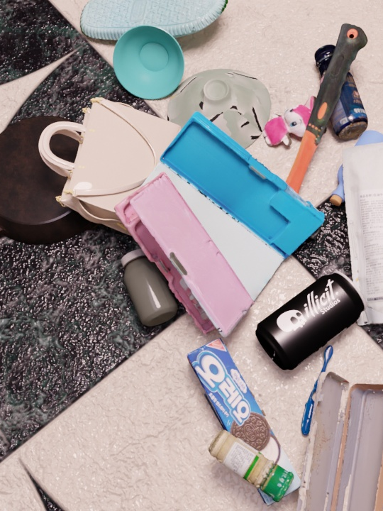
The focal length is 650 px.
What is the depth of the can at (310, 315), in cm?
92.2
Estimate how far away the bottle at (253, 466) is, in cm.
82.7
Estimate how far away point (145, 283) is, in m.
0.94
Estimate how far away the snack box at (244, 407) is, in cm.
89.3
